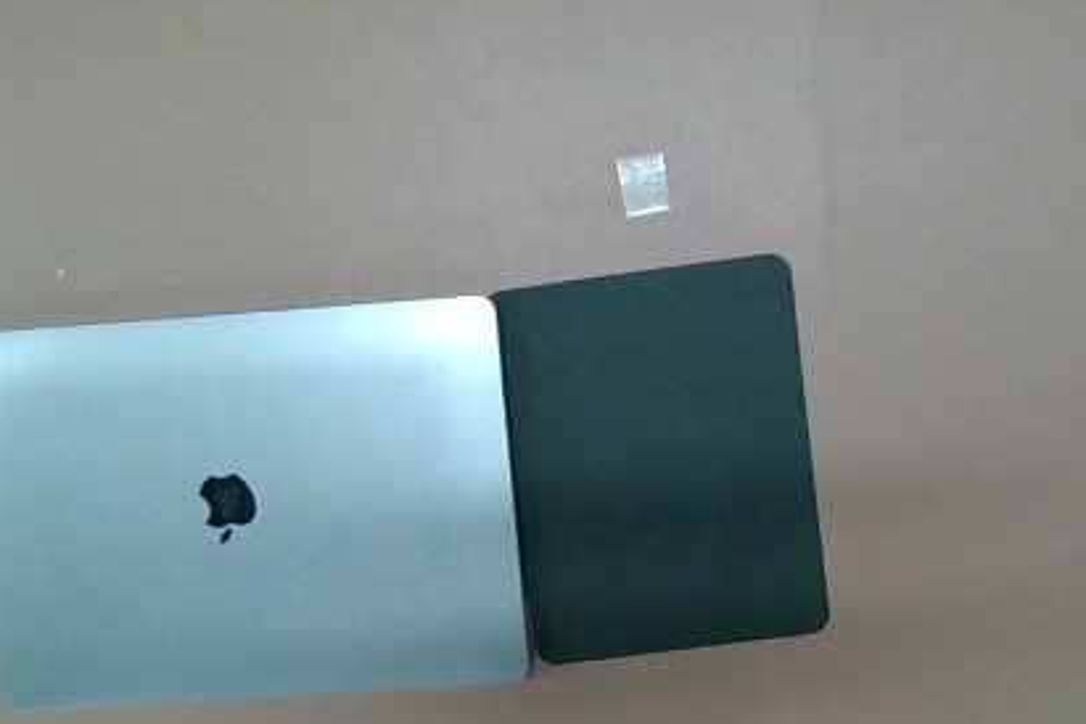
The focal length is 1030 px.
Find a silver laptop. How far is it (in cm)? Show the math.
Location: (217, 506)
Opposite edges: (217, 315), (245, 695)
Size in pixels = √((245 - 217)² + (695 - 315)²) = 381 px
Real size ≈ 20.6 cm
Depth = focal length × real size / size in pixels = 1030 × 20.6 / 381 = 55.7 cm
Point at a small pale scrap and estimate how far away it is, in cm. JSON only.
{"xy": [640, 173], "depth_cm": 52.8}
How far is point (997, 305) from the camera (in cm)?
53.5
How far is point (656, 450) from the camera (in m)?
0.547
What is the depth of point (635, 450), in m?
0.548
